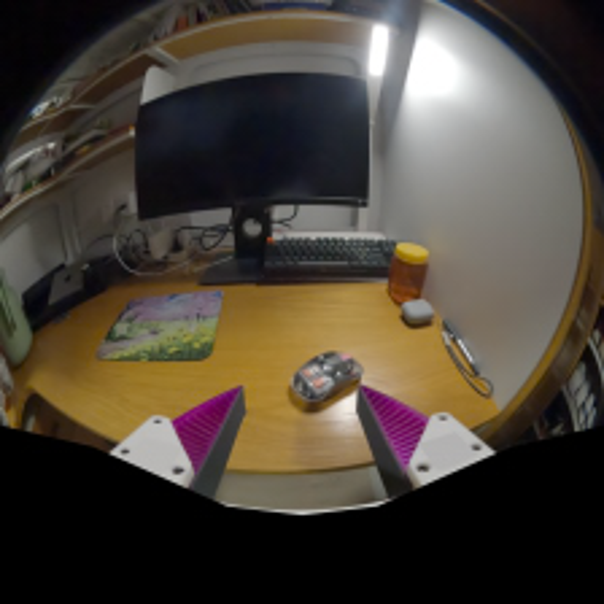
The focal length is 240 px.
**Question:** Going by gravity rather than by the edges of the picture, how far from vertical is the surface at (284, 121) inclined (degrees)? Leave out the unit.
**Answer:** 2

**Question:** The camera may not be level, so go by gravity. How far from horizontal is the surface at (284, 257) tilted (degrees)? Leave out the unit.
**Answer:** 14

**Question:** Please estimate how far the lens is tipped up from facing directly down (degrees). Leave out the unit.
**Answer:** 57

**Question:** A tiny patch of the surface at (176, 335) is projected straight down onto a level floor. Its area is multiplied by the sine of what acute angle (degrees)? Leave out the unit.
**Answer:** 90

